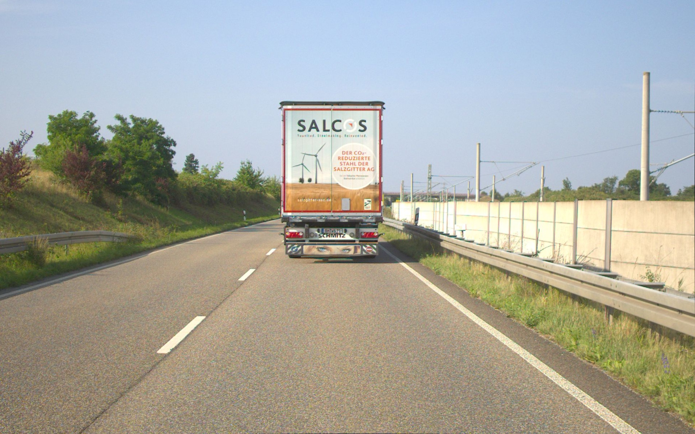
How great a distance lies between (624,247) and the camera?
4043 cm

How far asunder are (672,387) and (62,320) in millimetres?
9069

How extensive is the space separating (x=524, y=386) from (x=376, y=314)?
7.00 metres

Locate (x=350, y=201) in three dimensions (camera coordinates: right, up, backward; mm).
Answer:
(121, 263, -30496)

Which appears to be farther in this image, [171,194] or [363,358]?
[171,194]

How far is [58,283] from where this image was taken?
924 inches

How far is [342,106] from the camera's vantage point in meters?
30.5

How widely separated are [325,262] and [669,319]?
21.0m

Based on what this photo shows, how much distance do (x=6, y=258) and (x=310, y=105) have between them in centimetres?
963

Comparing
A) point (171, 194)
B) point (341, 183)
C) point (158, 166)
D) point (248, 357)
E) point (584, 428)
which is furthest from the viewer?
point (171, 194)

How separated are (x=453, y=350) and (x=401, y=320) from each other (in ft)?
11.4

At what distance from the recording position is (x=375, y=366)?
11680 millimetres

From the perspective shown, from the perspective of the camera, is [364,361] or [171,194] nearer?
[364,361]

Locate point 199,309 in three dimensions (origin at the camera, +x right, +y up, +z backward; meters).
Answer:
(-2.11, -1.39, -18.02)

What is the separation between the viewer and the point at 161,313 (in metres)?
17.3

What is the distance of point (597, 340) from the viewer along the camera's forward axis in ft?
40.9

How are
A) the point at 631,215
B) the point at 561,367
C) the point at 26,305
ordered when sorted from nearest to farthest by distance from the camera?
1. the point at 561,367
2. the point at 26,305
3. the point at 631,215

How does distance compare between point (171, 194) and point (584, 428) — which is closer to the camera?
point (584, 428)

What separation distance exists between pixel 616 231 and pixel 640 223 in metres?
1.64

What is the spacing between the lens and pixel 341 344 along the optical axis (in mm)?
13378

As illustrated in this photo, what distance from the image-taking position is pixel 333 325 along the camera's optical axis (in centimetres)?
1569

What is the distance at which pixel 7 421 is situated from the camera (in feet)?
28.4

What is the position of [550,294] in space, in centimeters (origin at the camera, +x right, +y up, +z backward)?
(303, -121, -1827)
